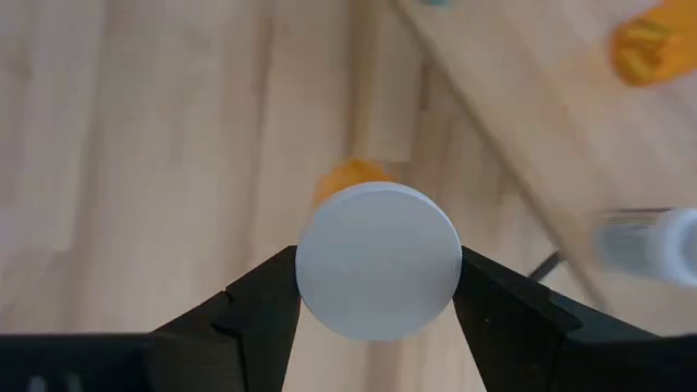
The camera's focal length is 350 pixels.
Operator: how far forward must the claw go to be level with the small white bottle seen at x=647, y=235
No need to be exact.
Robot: 2 in
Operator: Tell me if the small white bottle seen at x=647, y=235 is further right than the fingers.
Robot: yes
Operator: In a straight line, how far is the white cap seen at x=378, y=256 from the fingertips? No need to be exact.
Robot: 1 in
